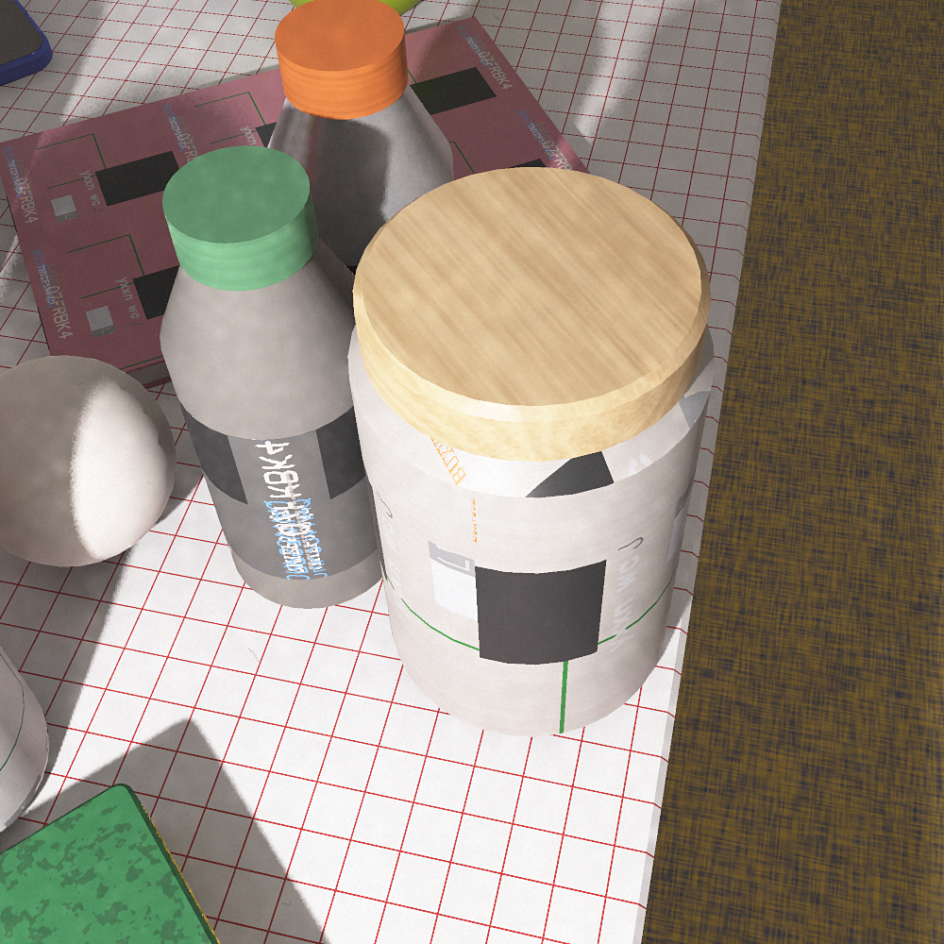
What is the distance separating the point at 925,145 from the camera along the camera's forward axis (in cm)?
152.3

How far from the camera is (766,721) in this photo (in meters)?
1.069

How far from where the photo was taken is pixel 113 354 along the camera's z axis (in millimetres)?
381

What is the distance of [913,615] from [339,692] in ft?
3.024

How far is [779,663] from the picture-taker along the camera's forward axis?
43.41 inches

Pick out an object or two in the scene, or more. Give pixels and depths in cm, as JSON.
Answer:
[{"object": "ball", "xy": [79, 461], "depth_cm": 30.7}, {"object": "jar", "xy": [531, 438], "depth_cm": 21.5}]

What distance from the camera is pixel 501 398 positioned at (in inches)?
8.35

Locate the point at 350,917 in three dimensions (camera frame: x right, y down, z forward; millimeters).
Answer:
(-28, 103, 285)

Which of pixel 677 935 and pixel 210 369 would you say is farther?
pixel 677 935

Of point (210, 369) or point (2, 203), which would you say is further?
point (2, 203)

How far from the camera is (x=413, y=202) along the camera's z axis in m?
0.243

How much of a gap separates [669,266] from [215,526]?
0.174m

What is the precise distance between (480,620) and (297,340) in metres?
0.071

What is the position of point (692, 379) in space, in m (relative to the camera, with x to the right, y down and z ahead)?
(0.041, -0.017, 0.230)

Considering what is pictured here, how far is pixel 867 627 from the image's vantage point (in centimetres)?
112.2

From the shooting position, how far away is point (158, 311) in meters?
0.391

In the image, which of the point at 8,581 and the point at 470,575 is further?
the point at 8,581

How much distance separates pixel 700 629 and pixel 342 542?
85.6 centimetres
